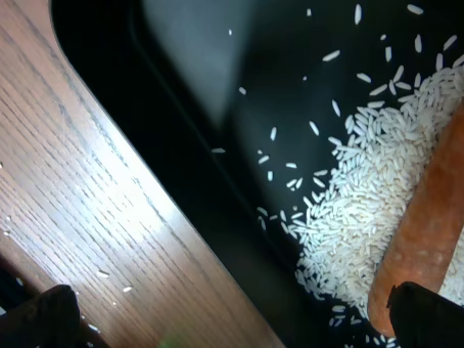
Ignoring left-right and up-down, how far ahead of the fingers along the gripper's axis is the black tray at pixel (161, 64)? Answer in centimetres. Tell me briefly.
8.3cm ahead.
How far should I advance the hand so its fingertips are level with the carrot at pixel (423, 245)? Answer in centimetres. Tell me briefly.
About 4.6cm.
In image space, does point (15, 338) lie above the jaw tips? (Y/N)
N.
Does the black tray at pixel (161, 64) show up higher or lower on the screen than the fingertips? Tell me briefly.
In the picture, the black tray at pixel (161, 64) appears higher than the fingertips.
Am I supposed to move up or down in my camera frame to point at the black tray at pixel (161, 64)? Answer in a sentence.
Shift up, then it points at the black tray at pixel (161, 64).
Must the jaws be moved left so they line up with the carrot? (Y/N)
N.
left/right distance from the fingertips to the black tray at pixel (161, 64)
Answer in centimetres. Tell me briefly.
3.0cm left, more or less.
